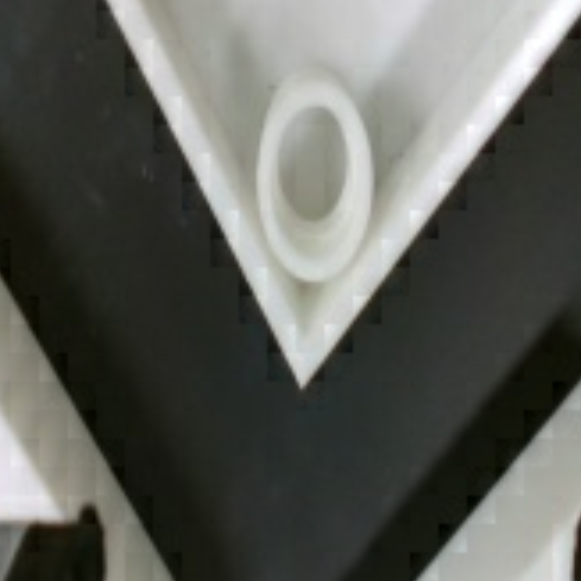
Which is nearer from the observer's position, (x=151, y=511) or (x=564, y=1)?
(x=564, y=1)

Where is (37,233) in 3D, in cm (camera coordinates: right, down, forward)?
(-8.3, -1.1, 18.6)

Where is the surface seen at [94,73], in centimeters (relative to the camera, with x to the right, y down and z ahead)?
(-6.1, -3.8, 17.7)

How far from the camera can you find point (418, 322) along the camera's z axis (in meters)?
0.194

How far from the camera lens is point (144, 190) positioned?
0.184m

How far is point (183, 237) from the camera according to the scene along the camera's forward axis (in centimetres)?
18.7

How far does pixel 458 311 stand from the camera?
7.63 inches

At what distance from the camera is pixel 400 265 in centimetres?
19.0

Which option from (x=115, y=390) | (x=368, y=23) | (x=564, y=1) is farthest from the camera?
(x=115, y=390)

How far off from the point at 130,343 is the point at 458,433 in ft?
0.382

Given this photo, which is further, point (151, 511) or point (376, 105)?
point (151, 511)

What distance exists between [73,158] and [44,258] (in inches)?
0.86

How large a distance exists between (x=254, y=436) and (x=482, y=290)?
0.084m

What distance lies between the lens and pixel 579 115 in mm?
183

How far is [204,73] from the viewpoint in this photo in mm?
176

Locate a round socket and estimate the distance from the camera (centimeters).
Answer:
(315, 172), 18.2 centimeters

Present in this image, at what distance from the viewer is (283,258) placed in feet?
0.515

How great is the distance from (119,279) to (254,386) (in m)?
0.050
